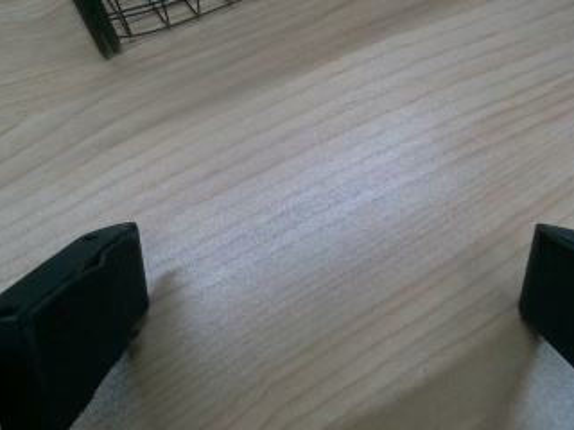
<question>What distance is the point at (119, 384) from the camera at?</question>
<answer>0.089 metres.</answer>
<question>What distance is the point at (185, 266) from the camera at?</question>
<answer>0.101 metres.</answer>
<question>What distance is the point at (219, 110) from the camera at?</question>
<answer>0.124 metres.</answer>
<question>What distance is the point at (187, 119) from the camera at?</question>
<answer>0.123 metres.</answer>
<question>What distance is the point at (476, 387) from the camera at?</question>
<answer>0.087 metres.</answer>
<question>What distance is the point at (86, 411) from the camera at?</question>
<answer>0.086 metres.</answer>
<question>Estimate depth: the point at (377, 34).</question>
<answer>0.139 metres.</answer>
<question>Work out how far the point at (476, 387) is from the point at (187, 119).</question>
<answer>0.108 metres.</answer>
